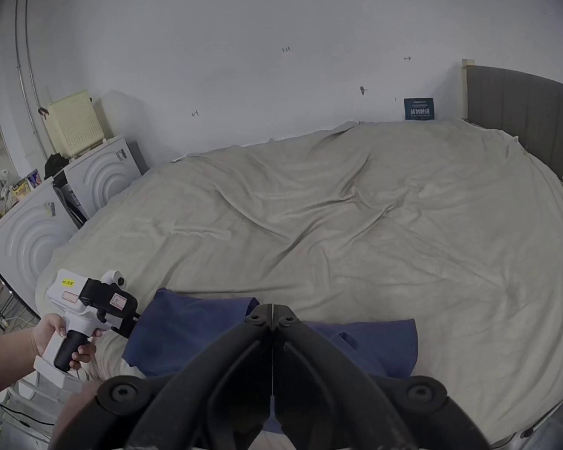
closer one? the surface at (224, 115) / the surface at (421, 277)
the surface at (421, 277)

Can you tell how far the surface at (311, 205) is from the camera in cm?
about 47.2 centimetres

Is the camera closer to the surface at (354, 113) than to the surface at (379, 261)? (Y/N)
N

